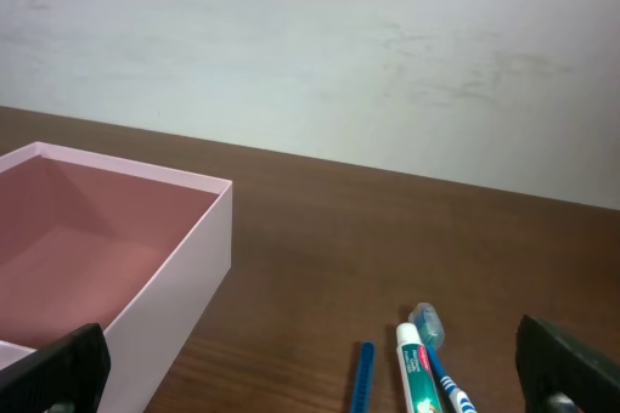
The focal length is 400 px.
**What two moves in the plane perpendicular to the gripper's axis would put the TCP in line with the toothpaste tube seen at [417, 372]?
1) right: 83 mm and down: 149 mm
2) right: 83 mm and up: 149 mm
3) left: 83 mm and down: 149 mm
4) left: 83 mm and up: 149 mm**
1

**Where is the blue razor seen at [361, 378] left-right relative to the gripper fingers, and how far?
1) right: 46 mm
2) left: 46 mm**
1

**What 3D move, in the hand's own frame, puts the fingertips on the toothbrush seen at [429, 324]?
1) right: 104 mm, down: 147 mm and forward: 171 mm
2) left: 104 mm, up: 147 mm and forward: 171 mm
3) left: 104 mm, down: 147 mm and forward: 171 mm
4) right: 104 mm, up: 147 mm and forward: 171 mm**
1

